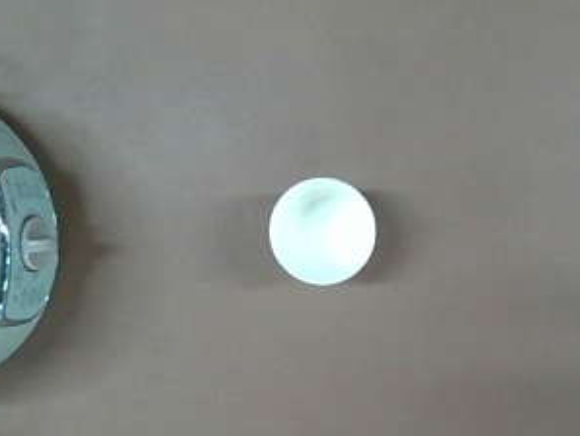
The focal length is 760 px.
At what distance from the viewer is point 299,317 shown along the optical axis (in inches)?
25.01

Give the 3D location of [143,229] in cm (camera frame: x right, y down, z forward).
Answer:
(-12.1, 1.1, 64.7)

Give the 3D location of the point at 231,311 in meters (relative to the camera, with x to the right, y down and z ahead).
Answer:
(-0.048, 0.080, 0.641)

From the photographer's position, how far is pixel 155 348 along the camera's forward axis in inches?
25.56

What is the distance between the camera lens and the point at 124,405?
2.144ft

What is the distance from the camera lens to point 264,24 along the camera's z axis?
2.071 ft

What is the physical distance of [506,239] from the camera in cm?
61.5

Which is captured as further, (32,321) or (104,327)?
(104,327)

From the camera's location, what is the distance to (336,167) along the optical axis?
62.9cm

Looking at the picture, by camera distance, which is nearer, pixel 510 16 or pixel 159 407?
pixel 510 16

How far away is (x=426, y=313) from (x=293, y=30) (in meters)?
0.257

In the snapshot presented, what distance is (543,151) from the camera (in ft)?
2.001

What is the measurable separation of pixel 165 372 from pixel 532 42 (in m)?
0.410

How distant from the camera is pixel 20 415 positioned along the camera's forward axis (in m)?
0.663

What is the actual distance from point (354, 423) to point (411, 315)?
0.104 metres

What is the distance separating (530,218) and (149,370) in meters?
0.345

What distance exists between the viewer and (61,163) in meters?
0.653

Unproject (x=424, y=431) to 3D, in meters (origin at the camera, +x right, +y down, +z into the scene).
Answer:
(0.115, 0.181, 0.626)

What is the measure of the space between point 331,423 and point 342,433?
0.013 metres

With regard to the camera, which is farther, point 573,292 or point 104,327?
point 104,327

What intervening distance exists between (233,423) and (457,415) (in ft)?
0.629
